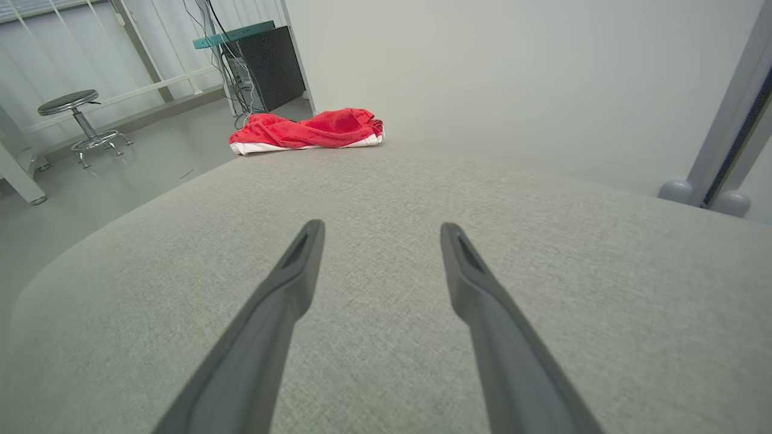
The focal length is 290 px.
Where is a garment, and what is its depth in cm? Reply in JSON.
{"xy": [307, 131], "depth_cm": 45.2}
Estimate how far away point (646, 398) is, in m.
0.129
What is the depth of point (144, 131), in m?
2.330
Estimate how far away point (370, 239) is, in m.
0.251
